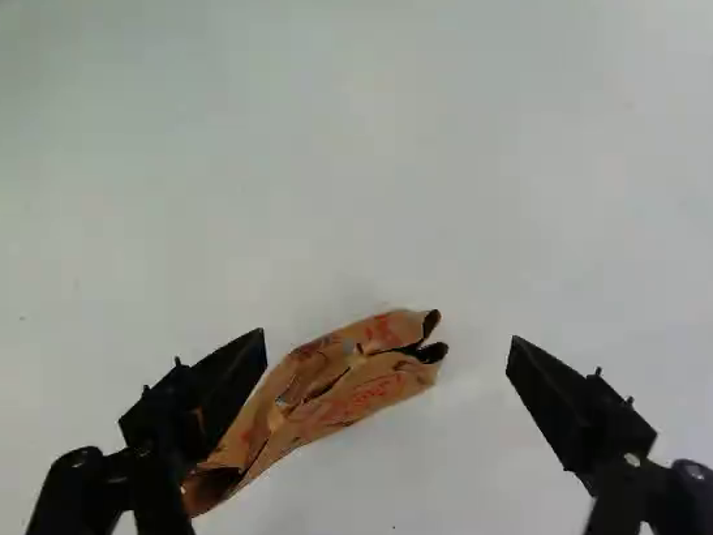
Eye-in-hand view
Of the spot at [591, 317] and the spot at [450, 58], nearest the camera position is the spot at [591, 317].
The spot at [591, 317] and the spot at [236, 155] are 99 cm apart.
As the crow flies, the spot at [76, 320] to the spot at [662, 449] is 142 cm.
